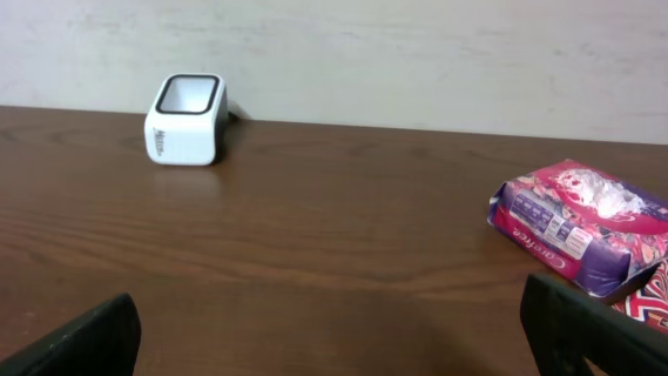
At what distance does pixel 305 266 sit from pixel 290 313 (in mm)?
52

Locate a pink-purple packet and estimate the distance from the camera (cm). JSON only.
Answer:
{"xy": [596, 222], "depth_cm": 32.0}

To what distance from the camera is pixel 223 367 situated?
0.844 feet

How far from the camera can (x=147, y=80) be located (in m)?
0.581

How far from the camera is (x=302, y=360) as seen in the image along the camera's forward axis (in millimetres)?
266

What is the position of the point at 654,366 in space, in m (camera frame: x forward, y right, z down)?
(0.061, 0.049, 0.027)

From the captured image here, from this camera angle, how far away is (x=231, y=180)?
1.489 ft

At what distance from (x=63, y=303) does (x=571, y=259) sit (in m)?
0.410

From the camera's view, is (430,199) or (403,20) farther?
(403,20)

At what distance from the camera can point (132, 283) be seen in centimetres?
31.3

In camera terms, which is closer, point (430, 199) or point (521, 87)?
point (430, 199)

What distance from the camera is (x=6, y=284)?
30.3 centimetres

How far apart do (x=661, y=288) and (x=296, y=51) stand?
474 millimetres

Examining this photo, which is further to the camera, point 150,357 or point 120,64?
point 120,64

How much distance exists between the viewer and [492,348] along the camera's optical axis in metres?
0.282

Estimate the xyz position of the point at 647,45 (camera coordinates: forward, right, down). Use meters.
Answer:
(0.516, 0.417, -0.190)

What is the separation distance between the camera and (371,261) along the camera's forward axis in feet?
1.153

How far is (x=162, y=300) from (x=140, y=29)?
0.429 metres
